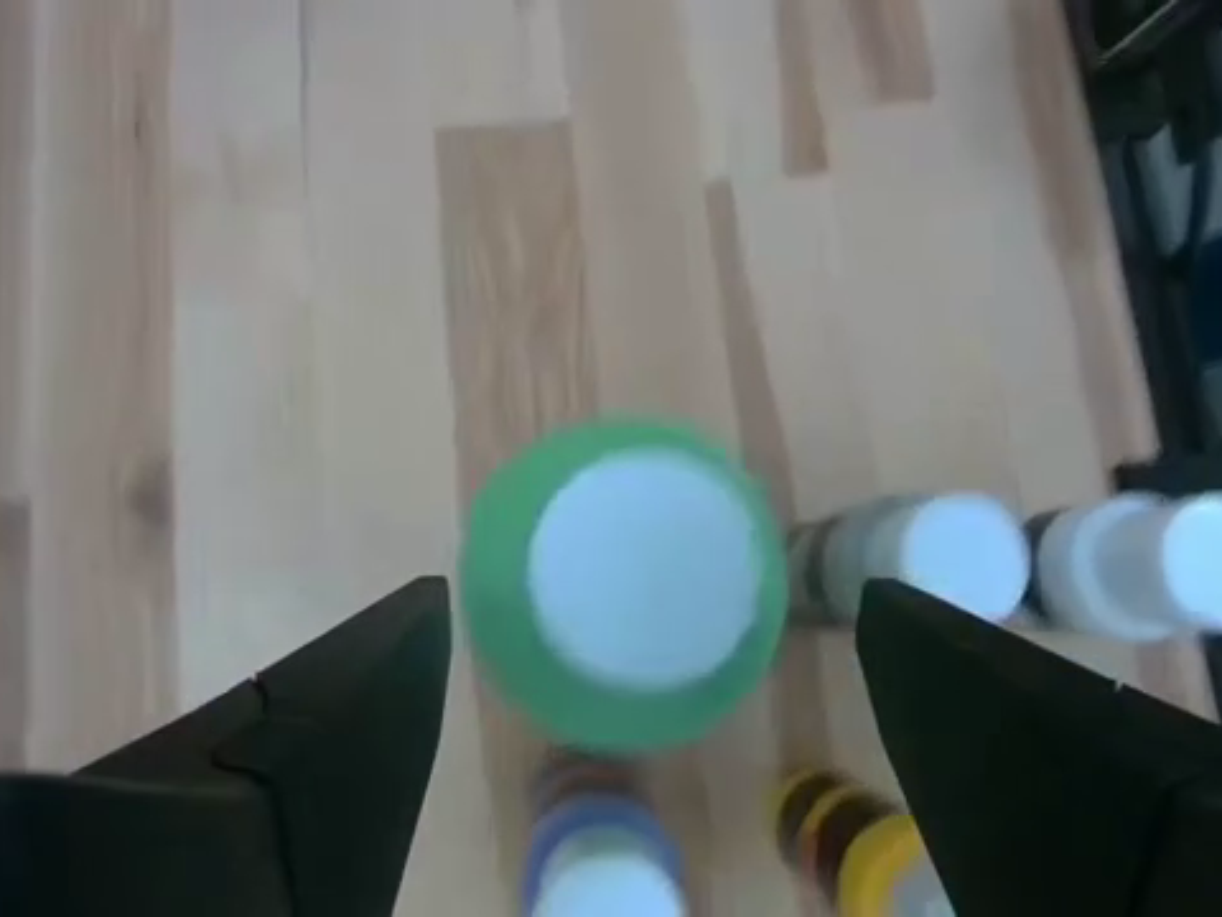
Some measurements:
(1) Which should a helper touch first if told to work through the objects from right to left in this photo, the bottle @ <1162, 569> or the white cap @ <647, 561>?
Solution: the bottle
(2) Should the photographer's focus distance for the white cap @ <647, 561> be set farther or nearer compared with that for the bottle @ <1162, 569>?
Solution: nearer
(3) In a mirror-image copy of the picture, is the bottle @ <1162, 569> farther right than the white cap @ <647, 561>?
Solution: no
